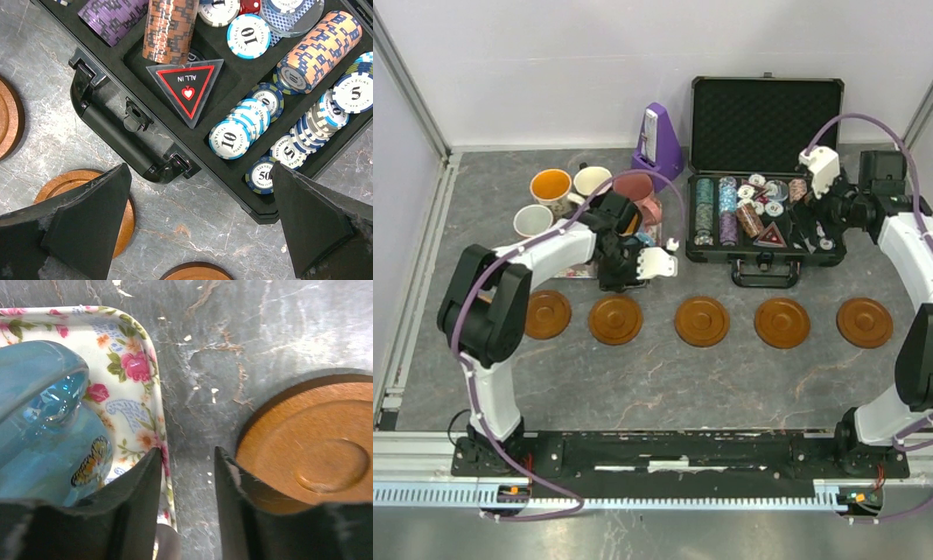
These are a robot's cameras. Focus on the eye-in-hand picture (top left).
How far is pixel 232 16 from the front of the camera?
0.22 m

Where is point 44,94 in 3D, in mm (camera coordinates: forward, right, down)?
(282, -153, -50)

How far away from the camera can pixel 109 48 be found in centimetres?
22.9

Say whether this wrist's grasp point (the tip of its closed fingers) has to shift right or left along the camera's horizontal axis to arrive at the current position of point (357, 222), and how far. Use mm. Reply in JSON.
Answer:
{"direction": "right", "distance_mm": 38}

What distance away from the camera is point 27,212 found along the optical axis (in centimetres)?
8.1

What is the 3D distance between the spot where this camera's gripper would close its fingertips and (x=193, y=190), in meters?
0.15

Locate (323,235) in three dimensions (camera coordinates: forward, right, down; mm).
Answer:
(84, 48, 33)

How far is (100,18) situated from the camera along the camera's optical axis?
211 mm

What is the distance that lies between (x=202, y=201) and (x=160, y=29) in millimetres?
186

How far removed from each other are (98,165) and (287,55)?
0.741ft

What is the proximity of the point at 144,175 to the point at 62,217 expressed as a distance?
0.625ft

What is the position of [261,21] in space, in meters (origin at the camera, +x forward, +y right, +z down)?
(0.222, 0.068, -0.106)

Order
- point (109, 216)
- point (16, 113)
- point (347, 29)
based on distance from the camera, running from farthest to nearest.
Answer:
point (16, 113), point (347, 29), point (109, 216)

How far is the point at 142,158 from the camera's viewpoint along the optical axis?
0.26 metres

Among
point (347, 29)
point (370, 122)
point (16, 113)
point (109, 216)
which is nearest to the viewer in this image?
point (109, 216)

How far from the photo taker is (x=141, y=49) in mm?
236

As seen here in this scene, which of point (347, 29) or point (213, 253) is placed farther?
point (213, 253)

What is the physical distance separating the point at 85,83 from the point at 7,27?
0.12 metres

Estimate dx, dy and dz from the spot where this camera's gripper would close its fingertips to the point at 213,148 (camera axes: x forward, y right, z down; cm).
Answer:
(9.9, 1.9, -0.8)

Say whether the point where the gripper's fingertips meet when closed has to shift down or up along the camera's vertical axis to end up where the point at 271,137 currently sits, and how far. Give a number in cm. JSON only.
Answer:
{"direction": "up", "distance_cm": 2.0}

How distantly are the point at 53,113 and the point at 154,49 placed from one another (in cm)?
14.7

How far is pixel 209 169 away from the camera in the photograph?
0.23 metres

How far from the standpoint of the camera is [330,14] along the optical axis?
21.6 centimetres

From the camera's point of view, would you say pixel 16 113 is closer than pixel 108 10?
No

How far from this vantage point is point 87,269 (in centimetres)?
9.7

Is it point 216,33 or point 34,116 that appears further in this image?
point 34,116

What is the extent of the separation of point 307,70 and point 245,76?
0.176 ft
